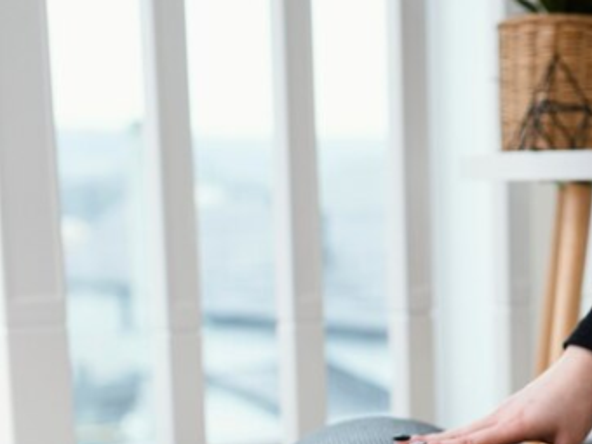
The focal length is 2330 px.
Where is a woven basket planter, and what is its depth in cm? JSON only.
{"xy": [565, 82], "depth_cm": 289.3}
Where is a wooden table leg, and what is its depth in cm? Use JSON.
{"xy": [565, 291], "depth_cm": 295.9}
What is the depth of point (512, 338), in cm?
328.6
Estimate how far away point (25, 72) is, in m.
2.71
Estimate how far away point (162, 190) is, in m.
2.86
